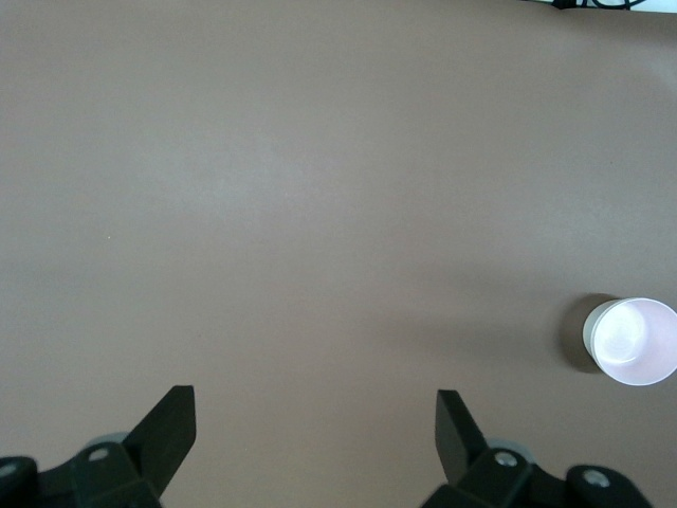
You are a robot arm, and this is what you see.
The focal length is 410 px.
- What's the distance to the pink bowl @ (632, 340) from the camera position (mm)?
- 578 millimeters
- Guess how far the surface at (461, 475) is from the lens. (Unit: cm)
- 12.0 centimeters
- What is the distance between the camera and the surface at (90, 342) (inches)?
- 25.7 inches
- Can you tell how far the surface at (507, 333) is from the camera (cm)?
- 60.7 centimeters
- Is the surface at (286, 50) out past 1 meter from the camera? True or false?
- False
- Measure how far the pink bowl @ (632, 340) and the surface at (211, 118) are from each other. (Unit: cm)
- 69.3 centimeters
